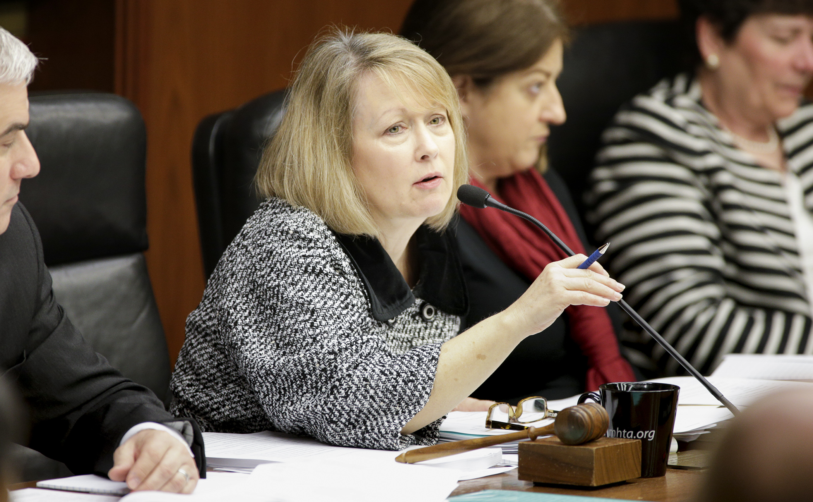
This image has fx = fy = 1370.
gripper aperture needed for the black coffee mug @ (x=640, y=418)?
The black coffee mug @ (x=640, y=418): about 0.10 m.

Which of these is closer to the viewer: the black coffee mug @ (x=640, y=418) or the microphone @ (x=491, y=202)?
I'd say the black coffee mug.

